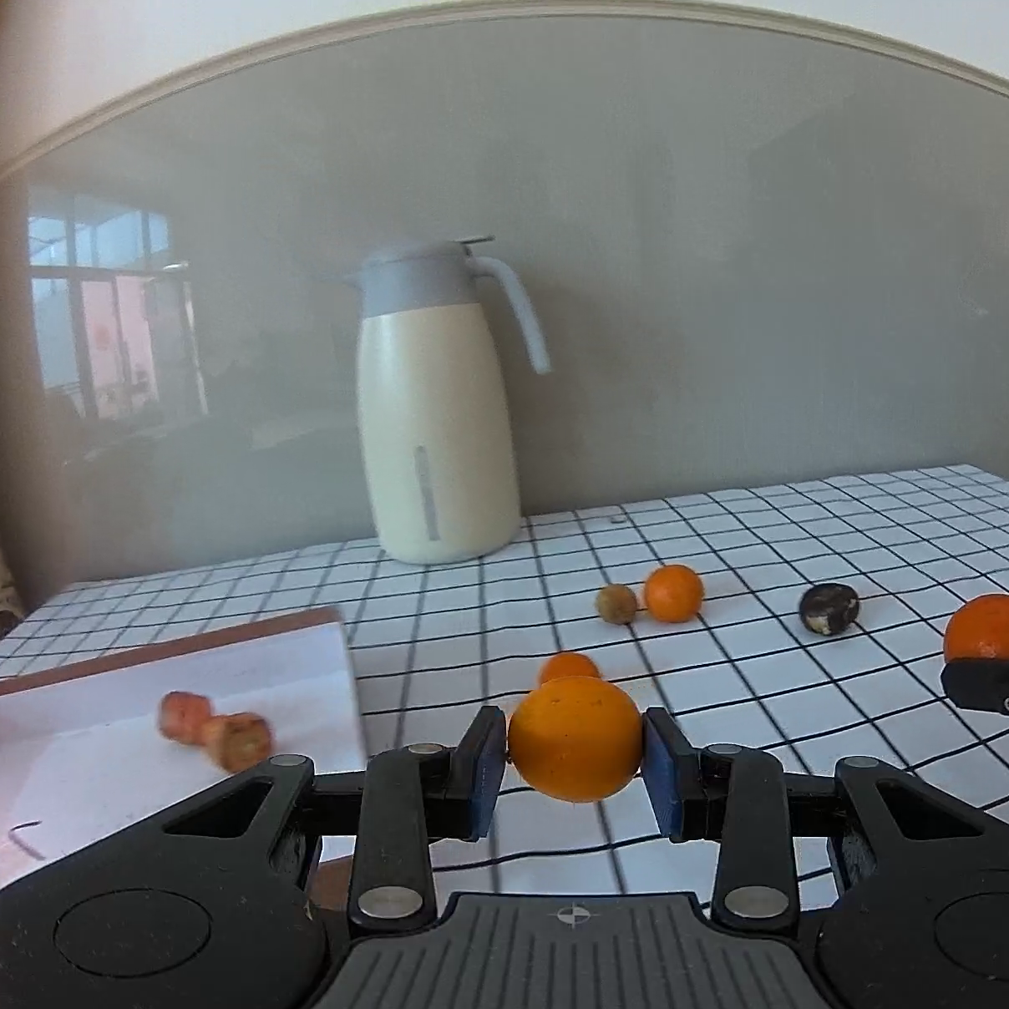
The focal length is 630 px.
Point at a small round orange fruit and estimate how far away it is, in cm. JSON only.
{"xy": [576, 739], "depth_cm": 13.5}
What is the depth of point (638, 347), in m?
0.609
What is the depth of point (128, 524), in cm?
58.5
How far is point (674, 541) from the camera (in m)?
0.540
